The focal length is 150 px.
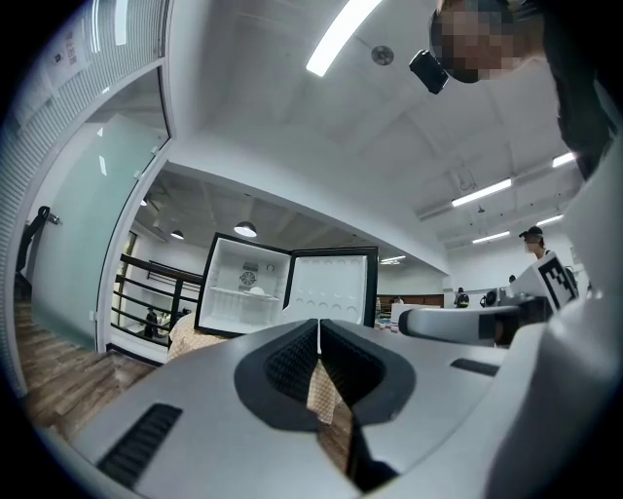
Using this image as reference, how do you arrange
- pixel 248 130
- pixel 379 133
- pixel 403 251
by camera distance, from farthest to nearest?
pixel 403 251
pixel 379 133
pixel 248 130

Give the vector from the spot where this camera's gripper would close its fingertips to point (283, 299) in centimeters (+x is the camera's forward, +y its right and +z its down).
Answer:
(55.7, -14.7, 18.7)

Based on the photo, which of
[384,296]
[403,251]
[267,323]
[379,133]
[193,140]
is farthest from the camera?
[384,296]

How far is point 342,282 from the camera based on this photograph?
548 millimetres

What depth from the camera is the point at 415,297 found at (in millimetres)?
4763

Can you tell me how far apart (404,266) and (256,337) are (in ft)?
20.788

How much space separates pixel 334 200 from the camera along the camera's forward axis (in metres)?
2.208

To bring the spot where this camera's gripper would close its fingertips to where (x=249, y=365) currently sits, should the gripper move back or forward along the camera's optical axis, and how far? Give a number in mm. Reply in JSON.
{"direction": "back", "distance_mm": 59}

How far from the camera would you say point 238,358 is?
5.5 centimetres

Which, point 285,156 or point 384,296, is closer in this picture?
point 285,156

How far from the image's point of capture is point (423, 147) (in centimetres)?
201.2

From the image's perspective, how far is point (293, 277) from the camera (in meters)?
0.660

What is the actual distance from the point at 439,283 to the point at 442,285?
134mm

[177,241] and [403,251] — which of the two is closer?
[403,251]

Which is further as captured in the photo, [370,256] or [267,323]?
[267,323]

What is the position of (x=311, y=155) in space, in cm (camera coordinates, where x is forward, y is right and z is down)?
(218.6, -3.6, -154.3)

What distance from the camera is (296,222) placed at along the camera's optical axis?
3.856 meters

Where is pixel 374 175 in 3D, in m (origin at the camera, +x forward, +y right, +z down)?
(2.880, 1.331, -1.594)

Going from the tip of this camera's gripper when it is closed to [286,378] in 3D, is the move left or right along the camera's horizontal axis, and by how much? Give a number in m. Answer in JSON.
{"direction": "left", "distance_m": 0.023}

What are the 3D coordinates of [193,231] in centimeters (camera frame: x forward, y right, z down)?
(412.4, -402.6, -58.8)

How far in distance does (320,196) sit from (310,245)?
9.482 ft

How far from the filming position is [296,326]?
0.094 meters

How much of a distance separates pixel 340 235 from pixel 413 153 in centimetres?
268.6

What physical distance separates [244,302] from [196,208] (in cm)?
404.9

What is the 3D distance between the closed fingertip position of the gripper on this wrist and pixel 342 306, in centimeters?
44.7

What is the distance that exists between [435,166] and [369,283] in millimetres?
3437

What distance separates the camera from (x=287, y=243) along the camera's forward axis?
4.891m
